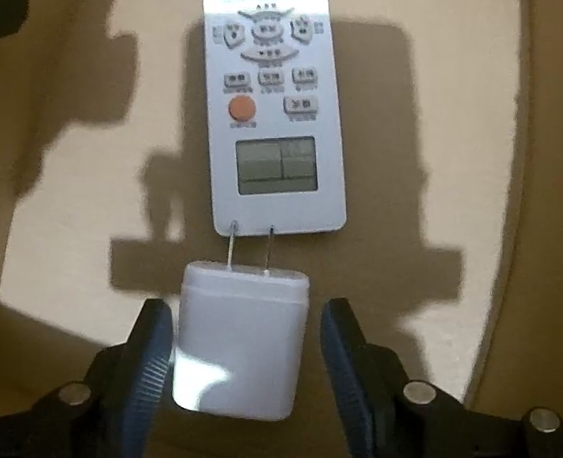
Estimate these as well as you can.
What's the 3D distance point (x=169, y=233) to the remote control located at (x=271, y=76) (centimetres)? A rough figure will do. 7
Report the depth value at the remote control located at (x=271, y=76). [centimetres] A rough figure will do. 15
Out of the white charger located at (x=239, y=348) and point (x=169, y=233), which one is the farther away? point (x=169, y=233)
What is the distance between the camera and point (x=448, y=342) (centimetres)? A rough figure will do. 16
Quick one: depth of point (x=398, y=33) (centimetres)? A rough figure will do. 17
Find the depth of point (x=385, y=456). [centimetres] A rough figure will do. 6
What's the camera depth reading for point (x=170, y=49) (centimetres)? A rough figure will do. 17
